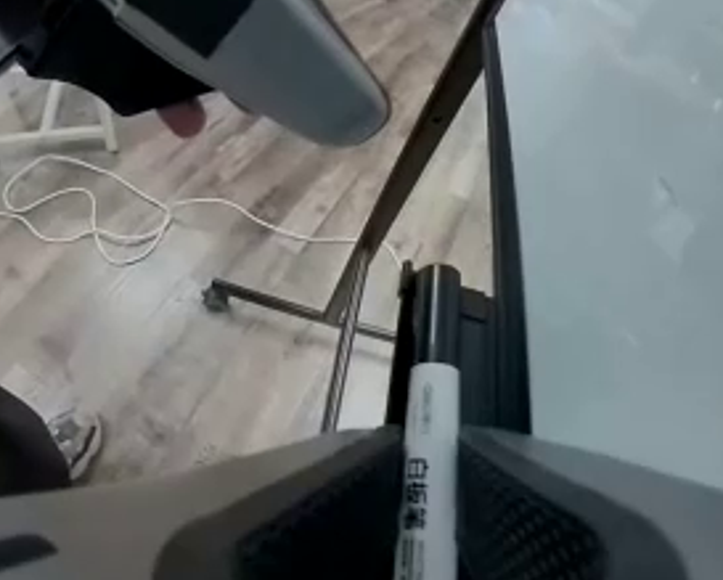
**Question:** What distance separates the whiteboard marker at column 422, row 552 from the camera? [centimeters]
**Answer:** 10.8 cm

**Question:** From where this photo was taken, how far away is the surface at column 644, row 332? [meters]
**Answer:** 0.090 m

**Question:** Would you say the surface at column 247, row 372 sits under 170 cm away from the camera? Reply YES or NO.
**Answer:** YES

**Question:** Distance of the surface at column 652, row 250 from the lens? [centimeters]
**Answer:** 9.3 cm

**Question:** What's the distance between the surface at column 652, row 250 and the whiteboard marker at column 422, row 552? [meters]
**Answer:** 0.109 m

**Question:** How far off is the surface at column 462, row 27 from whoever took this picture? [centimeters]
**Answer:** 208.5 cm

